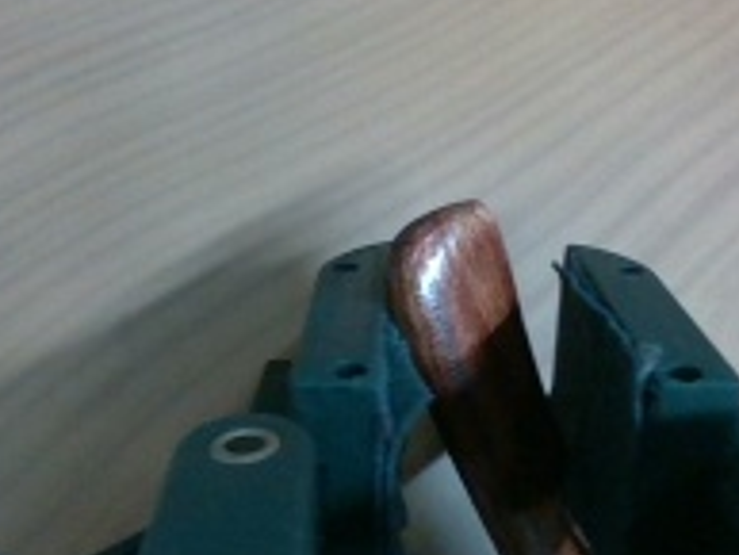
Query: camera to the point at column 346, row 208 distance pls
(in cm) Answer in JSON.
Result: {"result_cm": 11.4}
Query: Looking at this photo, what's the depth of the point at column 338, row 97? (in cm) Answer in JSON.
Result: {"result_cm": 11.6}
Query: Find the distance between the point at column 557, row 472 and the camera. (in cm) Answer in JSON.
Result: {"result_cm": 8.7}
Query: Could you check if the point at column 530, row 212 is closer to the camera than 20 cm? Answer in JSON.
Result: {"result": true}
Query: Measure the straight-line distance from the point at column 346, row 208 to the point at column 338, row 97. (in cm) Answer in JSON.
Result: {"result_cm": 1.6}
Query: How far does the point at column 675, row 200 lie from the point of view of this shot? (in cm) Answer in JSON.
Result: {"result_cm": 13.5}
